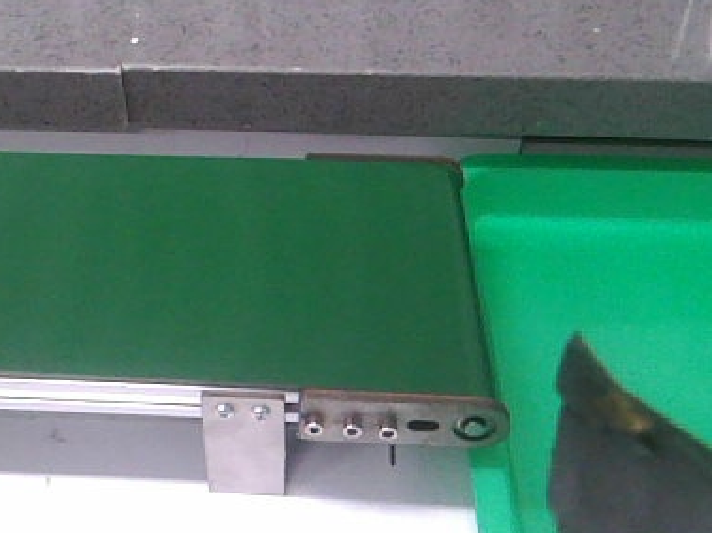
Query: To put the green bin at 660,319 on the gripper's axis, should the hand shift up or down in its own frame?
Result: To aim directly at the green bin at 660,319, the end effector must shift, in its own frame, down.
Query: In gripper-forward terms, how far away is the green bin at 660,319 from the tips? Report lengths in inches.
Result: Something like 13.0 inches.
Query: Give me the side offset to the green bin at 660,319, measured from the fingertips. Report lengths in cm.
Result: 21.5 centimetres to the right to line up with the green bin at 660,319.
